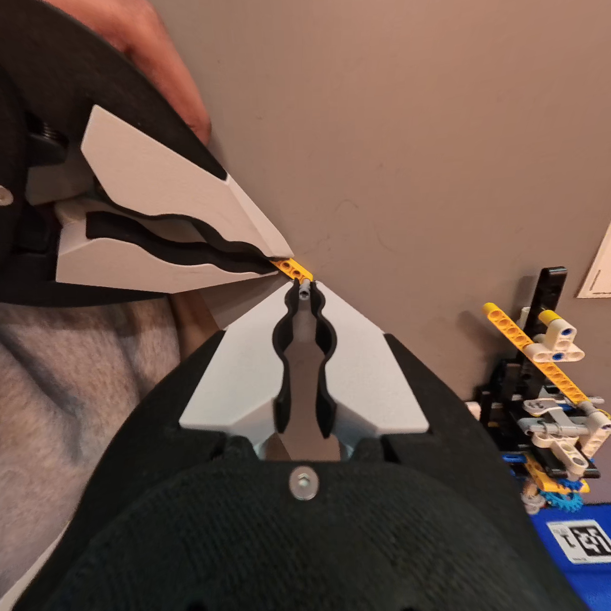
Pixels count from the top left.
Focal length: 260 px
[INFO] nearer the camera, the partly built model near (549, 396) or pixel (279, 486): pixel (279, 486)
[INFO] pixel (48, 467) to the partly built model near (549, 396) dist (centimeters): 31.8
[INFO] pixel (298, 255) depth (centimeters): 16.0
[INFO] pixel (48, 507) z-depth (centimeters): 15.9
